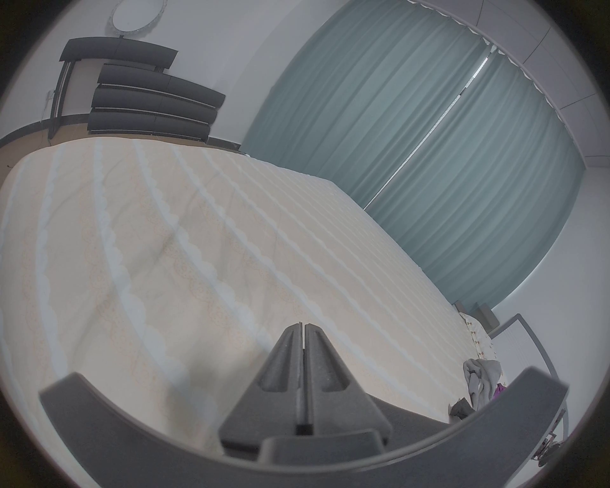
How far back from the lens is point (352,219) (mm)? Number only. 684
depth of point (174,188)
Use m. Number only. 0.200
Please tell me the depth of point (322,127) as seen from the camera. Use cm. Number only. 137.6
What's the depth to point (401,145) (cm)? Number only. 112.3
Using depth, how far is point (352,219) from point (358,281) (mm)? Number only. 409
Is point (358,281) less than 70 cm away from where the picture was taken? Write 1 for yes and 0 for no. 1
